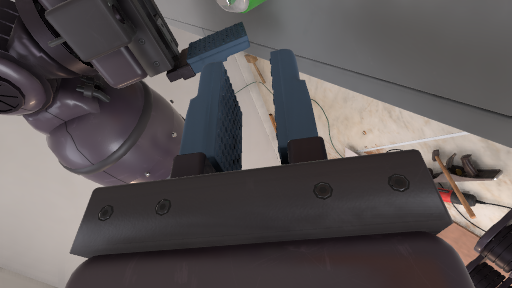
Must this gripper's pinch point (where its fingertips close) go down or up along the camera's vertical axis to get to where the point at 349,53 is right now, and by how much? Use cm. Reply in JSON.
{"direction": "up", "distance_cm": 3.0}

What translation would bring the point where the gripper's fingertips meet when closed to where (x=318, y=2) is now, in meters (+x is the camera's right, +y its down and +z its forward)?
(0.040, -0.060, 0.030)

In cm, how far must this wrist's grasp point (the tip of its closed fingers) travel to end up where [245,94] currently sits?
249.5

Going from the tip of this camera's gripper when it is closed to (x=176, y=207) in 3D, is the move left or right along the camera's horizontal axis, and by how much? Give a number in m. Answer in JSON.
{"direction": "left", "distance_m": 0.021}

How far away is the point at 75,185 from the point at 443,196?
257.3 cm

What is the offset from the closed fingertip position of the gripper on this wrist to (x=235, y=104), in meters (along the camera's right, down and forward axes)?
(-0.010, 0.009, 0.000)

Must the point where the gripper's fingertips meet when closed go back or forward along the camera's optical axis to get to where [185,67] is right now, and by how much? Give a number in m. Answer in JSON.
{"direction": "forward", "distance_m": 0.072}

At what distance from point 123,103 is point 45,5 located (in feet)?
0.315

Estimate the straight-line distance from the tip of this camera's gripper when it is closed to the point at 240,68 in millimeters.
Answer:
2380

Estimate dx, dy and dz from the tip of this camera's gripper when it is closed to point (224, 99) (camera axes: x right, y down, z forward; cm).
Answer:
(-1.3, 1.0, -2.2)

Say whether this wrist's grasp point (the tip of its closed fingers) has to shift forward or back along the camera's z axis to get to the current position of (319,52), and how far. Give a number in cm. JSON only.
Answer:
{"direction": "forward", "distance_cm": 5.9}

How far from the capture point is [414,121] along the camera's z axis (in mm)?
1205

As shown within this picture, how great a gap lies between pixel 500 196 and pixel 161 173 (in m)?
1.411

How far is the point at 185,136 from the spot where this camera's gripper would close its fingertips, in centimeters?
5.2

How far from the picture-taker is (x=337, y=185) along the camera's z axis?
63mm

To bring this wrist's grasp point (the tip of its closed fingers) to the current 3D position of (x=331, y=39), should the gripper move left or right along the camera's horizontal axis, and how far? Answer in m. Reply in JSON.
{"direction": "right", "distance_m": 0.052}

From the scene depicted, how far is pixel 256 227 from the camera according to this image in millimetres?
61

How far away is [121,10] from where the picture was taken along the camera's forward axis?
6.43 inches

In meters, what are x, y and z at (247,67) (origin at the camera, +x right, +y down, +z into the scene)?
(-0.082, -0.742, 2.431)

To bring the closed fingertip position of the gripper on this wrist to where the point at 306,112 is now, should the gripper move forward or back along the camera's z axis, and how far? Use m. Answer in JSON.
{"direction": "back", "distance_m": 0.042}
